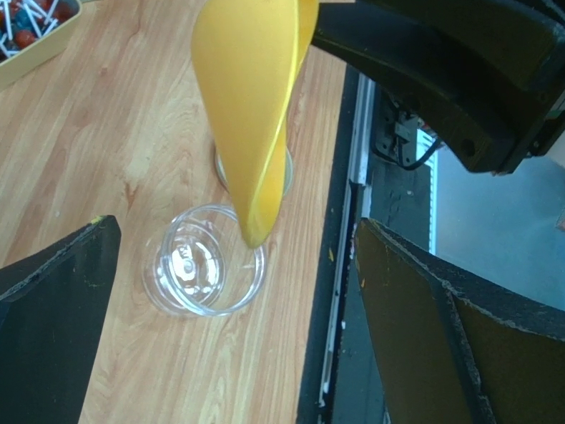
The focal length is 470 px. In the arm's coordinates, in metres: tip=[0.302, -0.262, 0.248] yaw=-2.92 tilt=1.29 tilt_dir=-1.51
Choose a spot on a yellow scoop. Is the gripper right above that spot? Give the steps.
Yellow scoop: at (258, 14)
Spot straight below the gripper: (235, 231)
Offset right in the picture ≈ -0.004 m
Offset up in the picture ≈ 0.068 m
Picture right, in the arm's axes = (cos(yaw), sin(yaw)) = (cos(-2.92), sin(-2.92)) = (-0.976, -0.220)
Picture up, in the arm's axes = (-sin(yaw), cos(yaw)) = (0.220, -0.976)
Move = offset right × picture right + offset up × picture up = -0.004 × (-0.976, -0.220) + 0.068 × (0.220, -0.976) = (0.019, -0.065) m
Goal = tip + move = (0.302, -0.262) + (0.019, -0.065) = (0.321, -0.327) m
Distance to move = √(0.019² + (-0.065)²) = 0.068 m
Lined up (within 0.02 m)? 0.068 ≥ 0.02, so no
